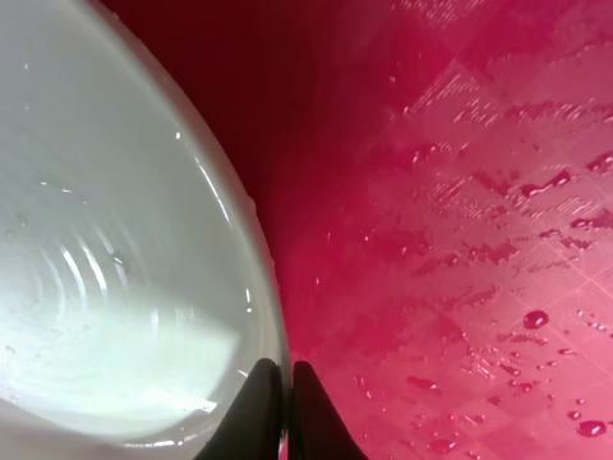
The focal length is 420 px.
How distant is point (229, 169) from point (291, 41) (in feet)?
0.097

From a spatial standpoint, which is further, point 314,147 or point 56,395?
point 56,395

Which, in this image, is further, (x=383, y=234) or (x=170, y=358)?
(x=170, y=358)

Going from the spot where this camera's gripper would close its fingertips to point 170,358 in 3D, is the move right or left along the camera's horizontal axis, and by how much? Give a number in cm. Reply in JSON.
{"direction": "left", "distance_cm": 3.4}

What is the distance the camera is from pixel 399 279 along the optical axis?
94 millimetres

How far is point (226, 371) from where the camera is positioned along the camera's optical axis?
0.379 ft

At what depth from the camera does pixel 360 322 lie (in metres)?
0.102

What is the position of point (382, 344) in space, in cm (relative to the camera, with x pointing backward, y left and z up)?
(-10.4, -1.9, -2.8)

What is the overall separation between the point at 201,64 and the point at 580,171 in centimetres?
7.2

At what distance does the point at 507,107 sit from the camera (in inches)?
2.85

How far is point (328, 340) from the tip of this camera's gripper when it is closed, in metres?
0.018

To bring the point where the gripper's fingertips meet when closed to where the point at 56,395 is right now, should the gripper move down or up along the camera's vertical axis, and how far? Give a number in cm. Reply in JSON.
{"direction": "down", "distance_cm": 2.4}

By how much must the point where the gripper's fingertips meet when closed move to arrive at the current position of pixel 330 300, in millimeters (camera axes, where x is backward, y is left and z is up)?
(-6, -11, 17)

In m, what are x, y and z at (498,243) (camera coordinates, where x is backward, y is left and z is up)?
(-0.085, -0.038, -0.003)

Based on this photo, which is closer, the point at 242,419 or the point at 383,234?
the point at 242,419

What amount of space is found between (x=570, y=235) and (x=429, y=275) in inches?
1.07

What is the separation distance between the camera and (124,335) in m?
0.119

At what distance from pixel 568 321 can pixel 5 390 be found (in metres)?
0.182

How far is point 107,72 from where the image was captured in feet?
0.275

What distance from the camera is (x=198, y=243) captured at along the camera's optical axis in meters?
0.100

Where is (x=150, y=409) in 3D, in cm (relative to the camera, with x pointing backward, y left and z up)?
(-13.1, 5.1, -5.8)

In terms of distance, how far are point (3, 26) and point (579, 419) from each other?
15.9 centimetres

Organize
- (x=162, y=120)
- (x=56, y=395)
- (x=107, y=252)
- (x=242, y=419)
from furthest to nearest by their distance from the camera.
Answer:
(x=56, y=395) > (x=107, y=252) > (x=162, y=120) > (x=242, y=419)

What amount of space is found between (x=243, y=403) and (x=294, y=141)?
50 mm

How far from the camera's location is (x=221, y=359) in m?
0.114

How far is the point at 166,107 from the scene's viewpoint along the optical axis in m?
0.085

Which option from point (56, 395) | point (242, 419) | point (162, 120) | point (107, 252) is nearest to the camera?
point (242, 419)
